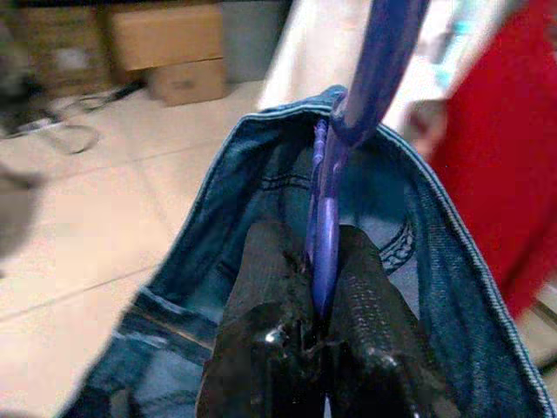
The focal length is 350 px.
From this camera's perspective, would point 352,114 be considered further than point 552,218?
No

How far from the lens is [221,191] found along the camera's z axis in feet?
0.497

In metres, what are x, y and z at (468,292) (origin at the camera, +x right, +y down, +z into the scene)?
(0.059, 0.027, 0.109)

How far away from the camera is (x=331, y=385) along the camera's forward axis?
62 millimetres

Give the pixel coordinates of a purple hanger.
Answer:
(327, 234)

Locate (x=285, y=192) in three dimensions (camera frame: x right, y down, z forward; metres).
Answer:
(0.003, -0.006, 0.155)

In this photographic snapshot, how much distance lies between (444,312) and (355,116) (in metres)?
0.087

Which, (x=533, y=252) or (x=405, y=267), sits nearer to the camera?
(x=405, y=267)

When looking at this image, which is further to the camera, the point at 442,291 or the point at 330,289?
the point at 442,291

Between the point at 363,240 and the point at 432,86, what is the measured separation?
0.427m

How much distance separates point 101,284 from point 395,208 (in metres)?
0.967

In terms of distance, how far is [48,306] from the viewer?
878 mm

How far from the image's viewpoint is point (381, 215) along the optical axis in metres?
0.132

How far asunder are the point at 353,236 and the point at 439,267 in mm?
53

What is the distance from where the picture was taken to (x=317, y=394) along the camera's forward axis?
0.198 feet

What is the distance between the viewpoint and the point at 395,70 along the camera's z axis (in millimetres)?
58

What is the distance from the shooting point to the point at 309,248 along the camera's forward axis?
0.078 m

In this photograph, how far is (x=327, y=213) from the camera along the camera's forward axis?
2.89 inches
